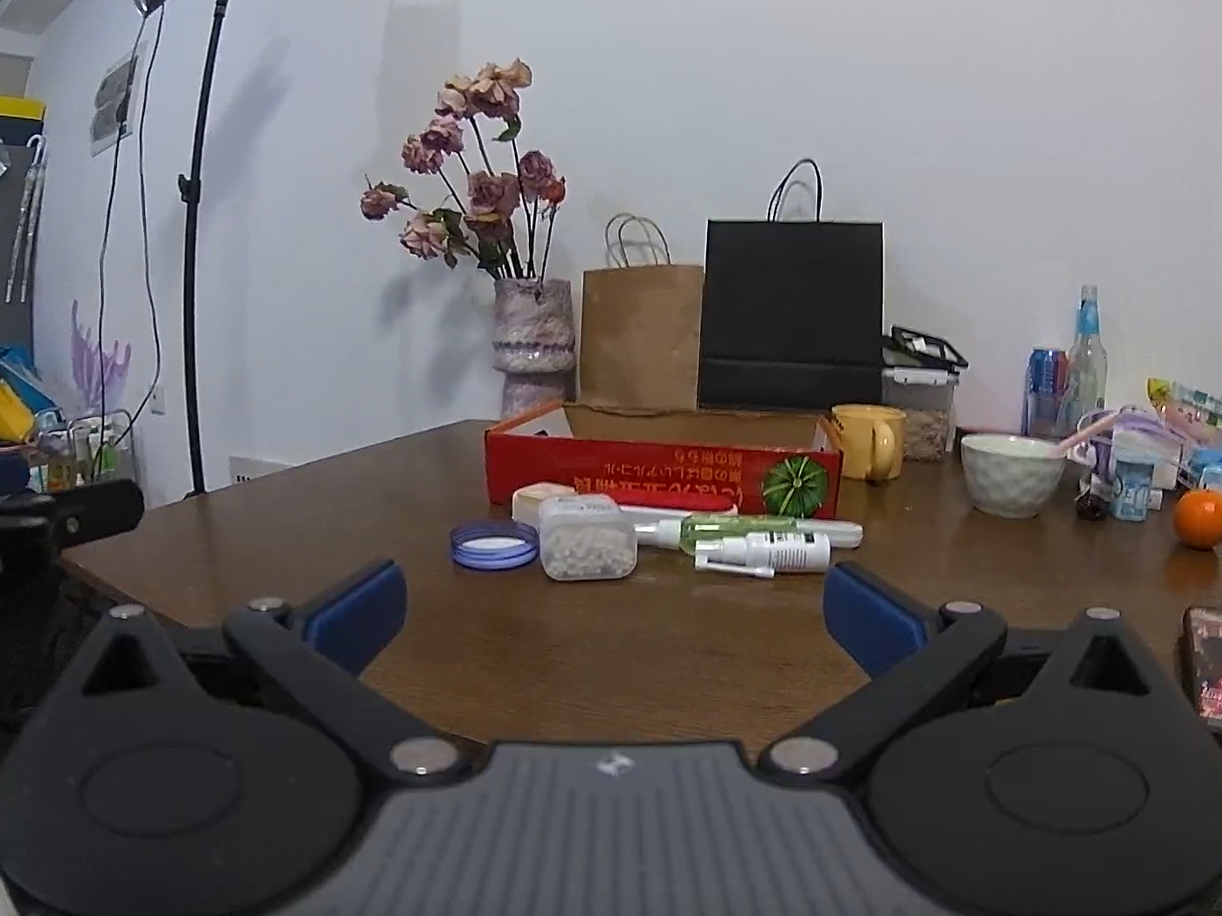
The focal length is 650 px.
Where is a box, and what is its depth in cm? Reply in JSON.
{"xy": [584, 447], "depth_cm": 57.5}
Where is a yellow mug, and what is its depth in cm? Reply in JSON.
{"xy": [868, 431], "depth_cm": 70.5}
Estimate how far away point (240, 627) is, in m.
0.076
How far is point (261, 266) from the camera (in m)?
1.306
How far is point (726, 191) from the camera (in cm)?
95.8
